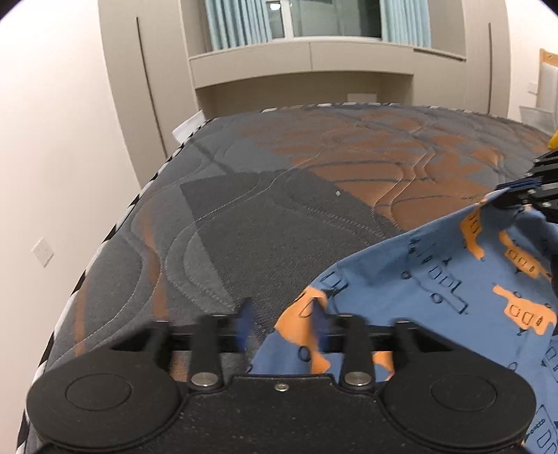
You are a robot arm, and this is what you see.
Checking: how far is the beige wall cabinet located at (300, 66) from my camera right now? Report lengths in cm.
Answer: 123.7 cm.
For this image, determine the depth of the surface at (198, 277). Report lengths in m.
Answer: 0.263 m.
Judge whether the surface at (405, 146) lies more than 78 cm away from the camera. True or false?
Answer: False.
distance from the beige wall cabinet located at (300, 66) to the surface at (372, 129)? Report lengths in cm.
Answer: 91.6 cm.
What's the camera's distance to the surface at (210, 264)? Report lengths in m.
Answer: 0.277 m.
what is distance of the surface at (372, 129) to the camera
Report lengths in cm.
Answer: 64.1 cm.
